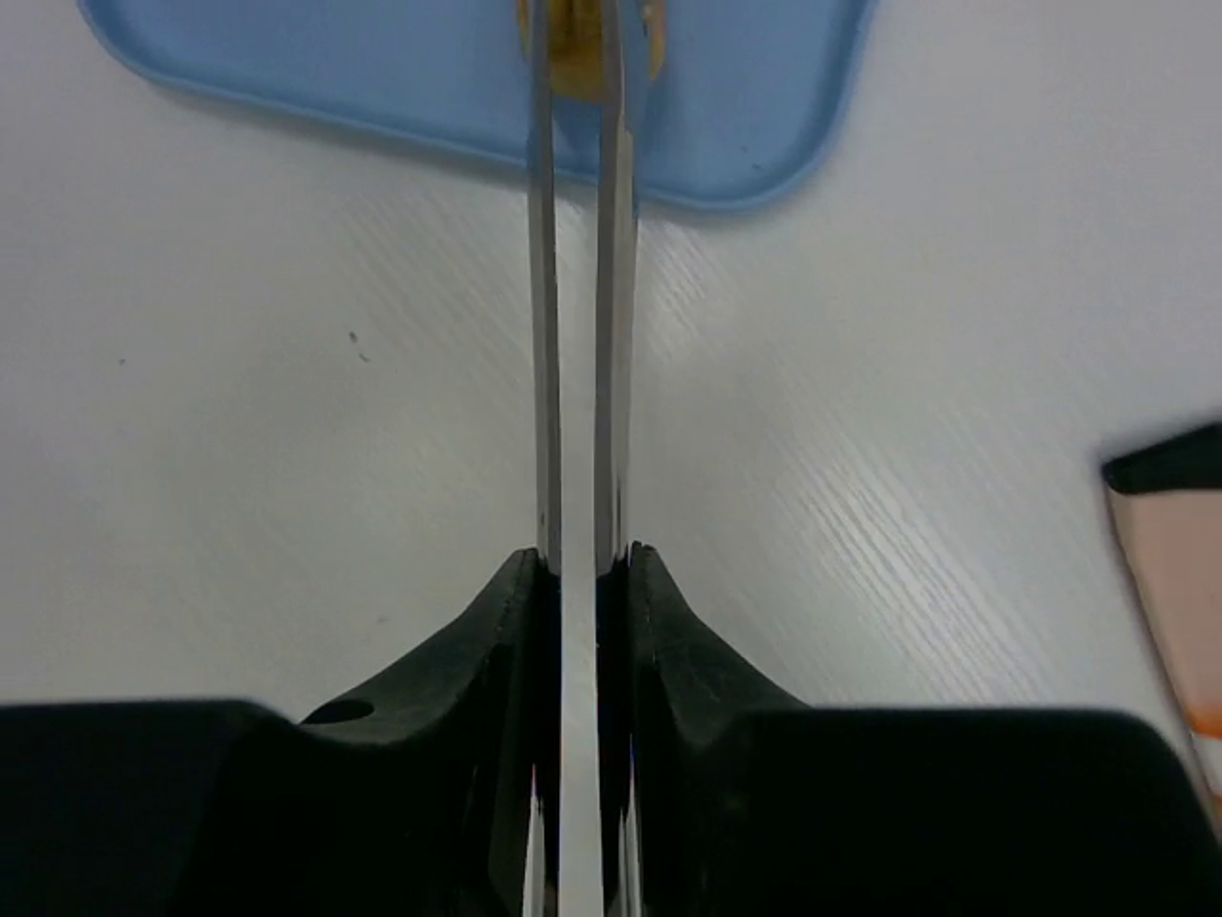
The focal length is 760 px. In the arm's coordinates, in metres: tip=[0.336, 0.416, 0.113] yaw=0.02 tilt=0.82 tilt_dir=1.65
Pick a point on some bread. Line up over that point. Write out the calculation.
Bread: pixel (579, 62)
Going straight down, the gripper lands at: (615, 516)
Gap right in the picture ≈ -0.006 m
Gap up in the picture ≈ 0.120 m
Picture right, in the arm's axes = (cos(yaw), sin(yaw)) = (cos(0.02), sin(0.02)) = (1.000, 0.020)
Picture up, in the arm's axes = (-sin(yaw), cos(yaw)) = (-0.020, 1.000)
Move = gap right · picture right + gap up · picture up = -0.006 · (1.000, 0.020) + 0.120 · (-0.020, 1.000) = (-0.008, 0.120) m
Goal = tip + move = (0.336, 0.416) + (-0.008, 0.120) = (0.328, 0.536) m
Length of the move = √((-0.008)² + 0.120²) = 0.120 m
Lined up before the move (within 0.02 m)? 0.120 ≥ 0.02, so no
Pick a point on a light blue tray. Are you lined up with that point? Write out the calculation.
Light blue tray: pixel (753, 86)
Going straight down, the gripper lands at: (615, 516)
Gap right in the picture ≈ 0.040 m
Gap up in the picture ≈ 0.118 m
Picture right, in the arm's axes = (cos(yaw), sin(yaw)) = (cos(0.02), sin(0.02)) = (1.000, 0.020)
Picture up, in the arm's axes = (-sin(yaw), cos(yaw)) = (-0.020, 1.000)
Move = gap right · picture right + gap up · picture up = 0.040 · (1.000, 0.020) + 0.118 · (-0.020, 1.000) = (0.038, 0.119) m
Goal = tip + move = (0.336, 0.416) + (0.038, 0.119) = (0.374, 0.535) m
Length of the move = √(0.038² + 0.119²) = 0.125 m
Lined up (within 0.02 m)? 0.125 ≥ 0.02, so no
